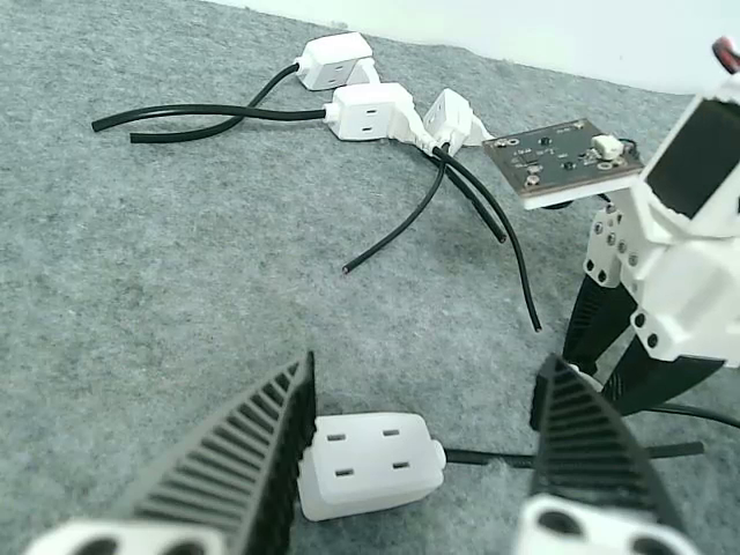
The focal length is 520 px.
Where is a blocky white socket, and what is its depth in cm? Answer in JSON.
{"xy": [370, 465], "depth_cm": 17.5}
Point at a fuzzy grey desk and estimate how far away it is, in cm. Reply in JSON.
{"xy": [175, 254], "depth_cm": 22.5}
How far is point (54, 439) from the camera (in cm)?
16.5
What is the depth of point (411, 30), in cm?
44.1
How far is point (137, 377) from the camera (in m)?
0.186
